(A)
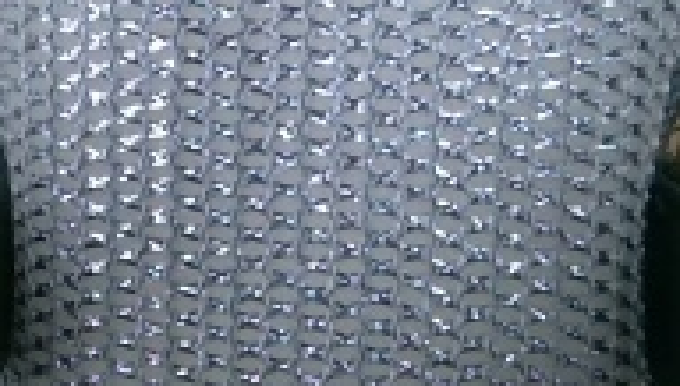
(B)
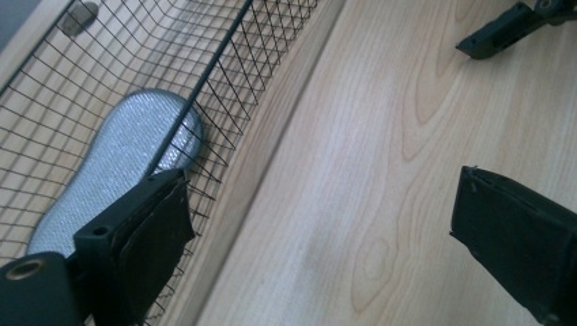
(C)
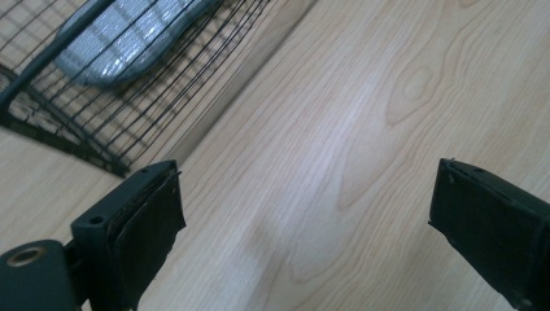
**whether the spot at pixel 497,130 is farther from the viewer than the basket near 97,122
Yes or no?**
no

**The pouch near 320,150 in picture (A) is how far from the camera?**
Maybe 78 millimetres.

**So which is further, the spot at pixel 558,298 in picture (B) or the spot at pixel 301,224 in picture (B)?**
The farther one is the spot at pixel 301,224 in picture (B).

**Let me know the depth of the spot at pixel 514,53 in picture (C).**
I'd say 162 millimetres.

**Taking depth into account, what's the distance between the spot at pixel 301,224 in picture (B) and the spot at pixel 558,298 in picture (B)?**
Estimated: 143 millimetres.

